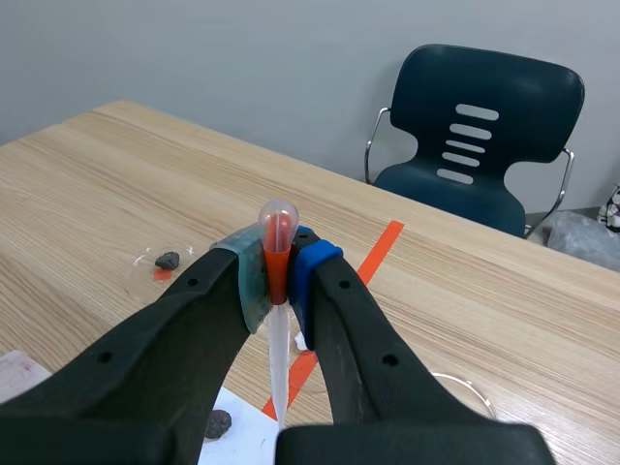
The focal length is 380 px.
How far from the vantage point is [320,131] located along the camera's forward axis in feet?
3.92

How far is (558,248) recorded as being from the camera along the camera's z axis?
151.8 cm

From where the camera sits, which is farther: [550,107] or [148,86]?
[148,86]

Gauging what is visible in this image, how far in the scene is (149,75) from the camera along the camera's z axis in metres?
1.04

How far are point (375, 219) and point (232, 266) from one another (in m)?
0.47

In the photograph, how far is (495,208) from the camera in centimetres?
105.1

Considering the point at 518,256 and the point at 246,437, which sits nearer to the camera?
the point at 246,437

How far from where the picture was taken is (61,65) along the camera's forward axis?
3.290ft

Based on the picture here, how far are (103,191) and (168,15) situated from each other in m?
0.60

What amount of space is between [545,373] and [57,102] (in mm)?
1310

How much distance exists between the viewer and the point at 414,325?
0.43m

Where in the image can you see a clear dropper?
(277, 321)

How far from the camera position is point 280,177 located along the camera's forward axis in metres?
0.62

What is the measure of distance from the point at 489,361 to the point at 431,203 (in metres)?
0.71

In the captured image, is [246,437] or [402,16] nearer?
[246,437]

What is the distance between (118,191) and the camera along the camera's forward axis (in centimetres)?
57.6

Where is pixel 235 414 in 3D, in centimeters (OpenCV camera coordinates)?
(-7.4, 16.9, 34.7)

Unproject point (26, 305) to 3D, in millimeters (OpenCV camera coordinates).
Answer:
(-328, 85, 423)
